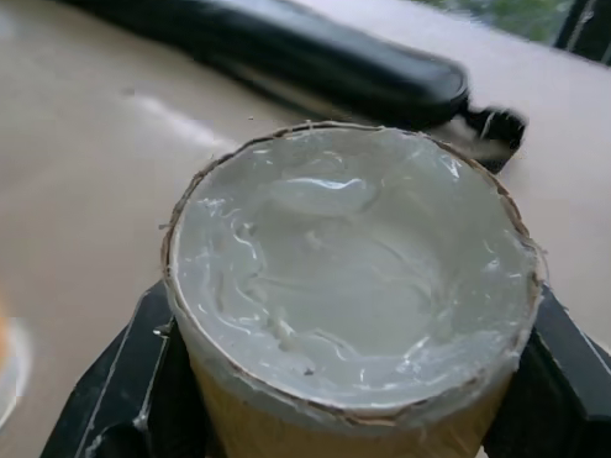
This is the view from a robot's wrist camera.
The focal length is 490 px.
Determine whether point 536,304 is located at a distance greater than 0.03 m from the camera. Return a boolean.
True

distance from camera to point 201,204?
~0.072 m.

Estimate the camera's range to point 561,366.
~0.063 m.

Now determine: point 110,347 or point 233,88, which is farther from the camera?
Point 233,88.

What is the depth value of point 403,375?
~0.061 m.

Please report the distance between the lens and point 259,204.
~0.075 m.

